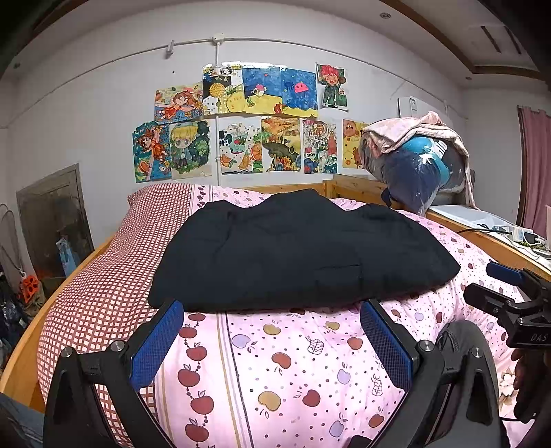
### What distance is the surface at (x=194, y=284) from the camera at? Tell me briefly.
Estimated at 0.236 metres.

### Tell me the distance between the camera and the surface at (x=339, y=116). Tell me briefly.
The surface at (x=339, y=116) sits about 1.219 metres away.

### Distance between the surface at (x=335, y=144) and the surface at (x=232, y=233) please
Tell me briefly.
1.258 metres or so.

